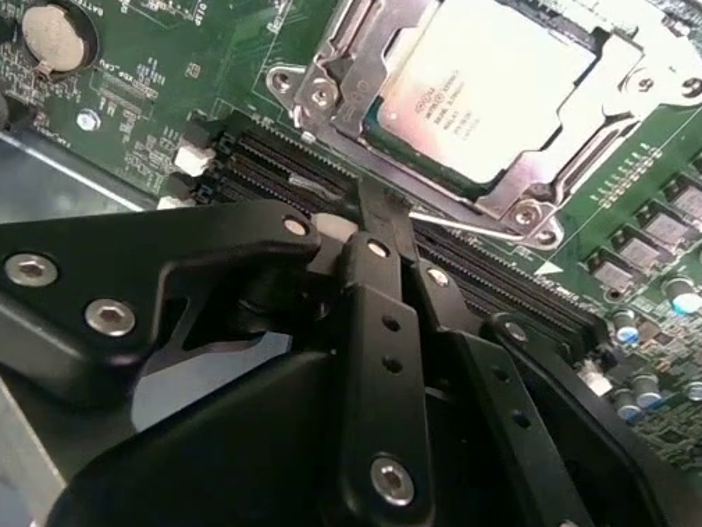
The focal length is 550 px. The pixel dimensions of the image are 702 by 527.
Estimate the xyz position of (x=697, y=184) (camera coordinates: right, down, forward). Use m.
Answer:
(0.095, -0.022, 0.152)

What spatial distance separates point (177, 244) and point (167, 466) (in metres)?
0.040

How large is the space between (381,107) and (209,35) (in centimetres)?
5.5

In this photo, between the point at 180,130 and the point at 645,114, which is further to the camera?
the point at 180,130

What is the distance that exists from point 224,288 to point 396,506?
0.057 metres

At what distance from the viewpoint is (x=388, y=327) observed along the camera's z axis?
98mm

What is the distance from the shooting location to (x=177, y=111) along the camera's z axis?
0.172 meters

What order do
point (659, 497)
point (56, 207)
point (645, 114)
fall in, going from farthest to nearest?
point (56, 207)
point (645, 114)
point (659, 497)

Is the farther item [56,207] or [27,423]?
[56,207]

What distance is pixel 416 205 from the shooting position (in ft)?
0.583

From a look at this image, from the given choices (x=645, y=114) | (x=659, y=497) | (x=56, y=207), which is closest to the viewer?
(x=659, y=497)

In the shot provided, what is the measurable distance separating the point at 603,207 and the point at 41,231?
150 mm

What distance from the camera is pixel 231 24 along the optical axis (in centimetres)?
15.3

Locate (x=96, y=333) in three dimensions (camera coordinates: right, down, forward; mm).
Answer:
(-32, 9, 69)

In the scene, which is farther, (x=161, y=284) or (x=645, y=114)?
(x=645, y=114)

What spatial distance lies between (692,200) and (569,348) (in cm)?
6.4

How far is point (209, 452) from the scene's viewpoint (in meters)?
0.067

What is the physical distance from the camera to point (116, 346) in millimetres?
69

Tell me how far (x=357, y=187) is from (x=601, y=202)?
0.074m

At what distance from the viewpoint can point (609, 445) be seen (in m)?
0.100

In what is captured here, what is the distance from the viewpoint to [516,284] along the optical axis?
18.4 cm

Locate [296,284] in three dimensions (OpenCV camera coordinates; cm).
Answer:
(-1.1, 0.4, 11.3)

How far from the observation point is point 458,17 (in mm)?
135
